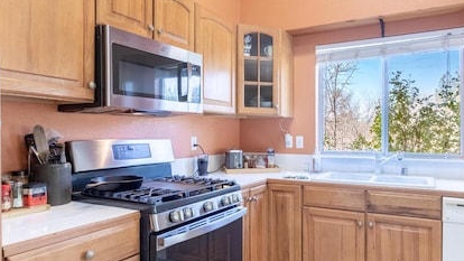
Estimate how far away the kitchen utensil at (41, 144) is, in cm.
168.6
